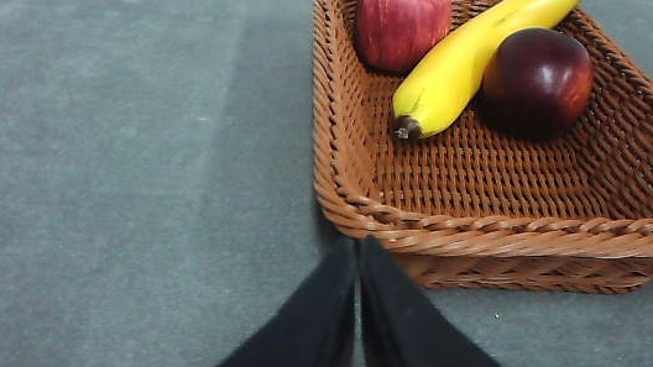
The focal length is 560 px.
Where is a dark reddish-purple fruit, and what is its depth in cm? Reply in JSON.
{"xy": [537, 80], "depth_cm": 32.9}
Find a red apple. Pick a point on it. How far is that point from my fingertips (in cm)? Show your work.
Where the fingertips would meet: pixel (362, 252), depth ≈ 12.3 cm
Red apple: pixel (402, 16), depth ≈ 38.0 cm
Forward = object depth - fingertip depth = 38.0 - 12.3 = 25.7 cm
Right of the fingertips ≈ 2.9 cm
Down from the fingertips ≈ -9.8 cm
Distance = sqrt(forward^2 + right^2 + down^2) = sqrt(25.7^2 + 2.9^2 + (-9.8)^2) = 27.7 cm
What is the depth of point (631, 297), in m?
0.272
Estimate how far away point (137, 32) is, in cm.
46.0
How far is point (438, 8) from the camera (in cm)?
38.8
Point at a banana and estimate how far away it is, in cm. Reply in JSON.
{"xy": [485, 43], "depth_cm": 37.2}
